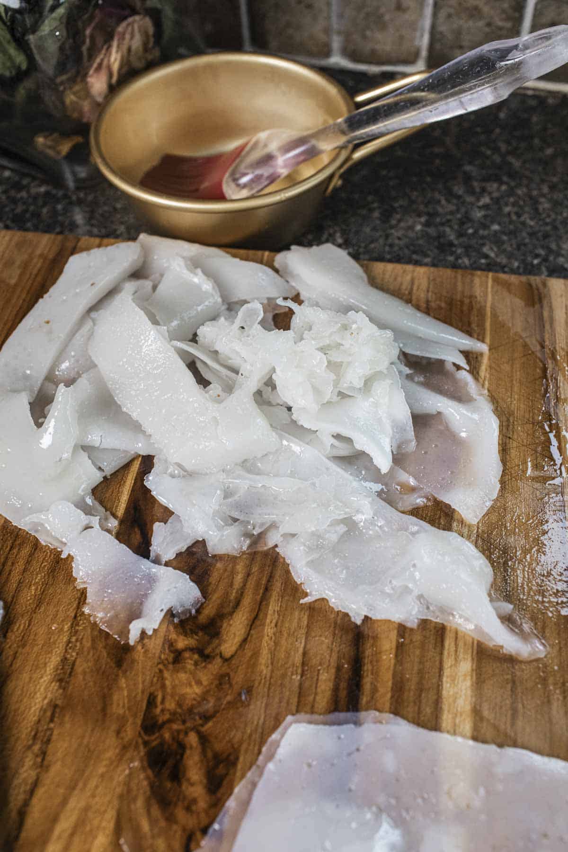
1. If I'm looking through this camera, how far away is the bowl rim? Reply in plain English.
Its depth is about 51.5 centimetres.
2. Distance from point x=114, y=72 to the torn rice noodle sheet located at x=343, y=543? Reply in plain English.
Around 27.1 centimetres, point to point.
3. Can you tell me which is farther away, the metal bowl handle located at x=381, y=140 or the torn rice noodle sheet located at x=343, y=543? Reply in plain English.
I think the metal bowl handle.
4. please estimate depth for the gold metal bowl
Reply in plain English.
The depth is 59.9 centimetres.
5. Say the depth of point x=221, y=471. Reply in plain English.
The camera is 47.5 centimetres from point x=221, y=471.
6. Of point x=113, y=552 and point x=114, y=72, which one is farther from the camera? Reply in plain English.
Point x=114, y=72, I'd say.
7. Tell me if point x=499, y=329 is nearer to the camera than 30 centimetres. Reply YES or NO.
NO
